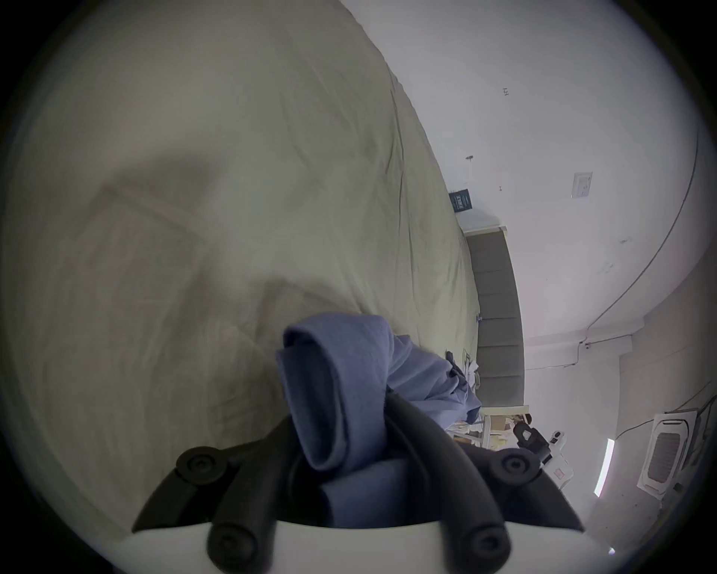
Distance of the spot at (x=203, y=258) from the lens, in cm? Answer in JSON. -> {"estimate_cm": 7.2}
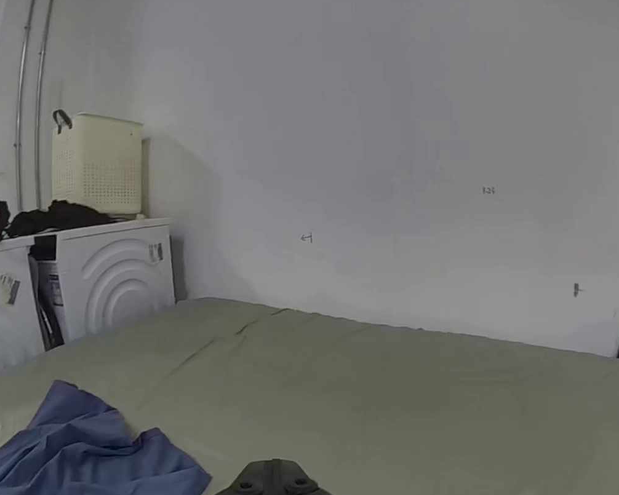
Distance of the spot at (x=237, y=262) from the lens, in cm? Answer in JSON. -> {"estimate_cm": 147.0}
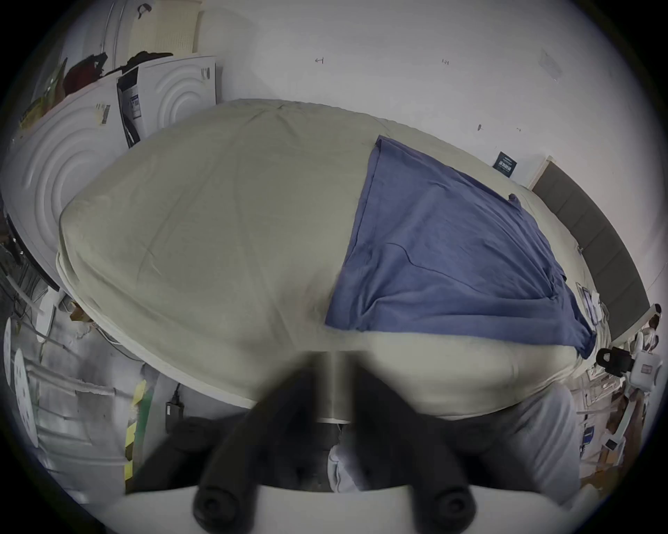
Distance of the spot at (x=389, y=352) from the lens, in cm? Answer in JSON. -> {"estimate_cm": 16.1}
